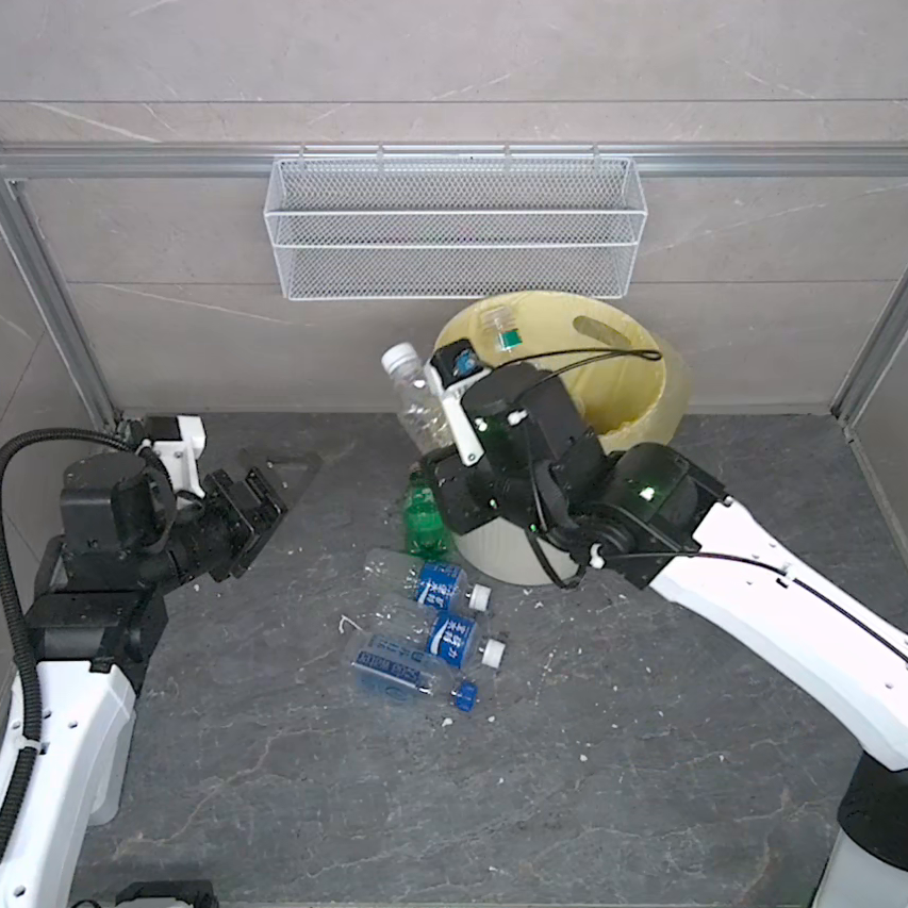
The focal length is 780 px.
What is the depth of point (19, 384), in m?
1.03
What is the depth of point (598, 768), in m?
0.88
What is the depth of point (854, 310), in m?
1.13
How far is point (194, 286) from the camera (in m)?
1.09
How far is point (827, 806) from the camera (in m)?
0.85
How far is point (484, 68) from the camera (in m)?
0.87
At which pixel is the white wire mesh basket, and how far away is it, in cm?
(315, 231), 90.8 cm
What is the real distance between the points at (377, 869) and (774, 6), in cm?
100.4
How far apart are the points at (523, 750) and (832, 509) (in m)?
0.59
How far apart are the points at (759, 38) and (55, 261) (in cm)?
92.0
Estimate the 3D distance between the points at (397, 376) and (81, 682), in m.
0.37
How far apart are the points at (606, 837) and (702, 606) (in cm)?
46.3
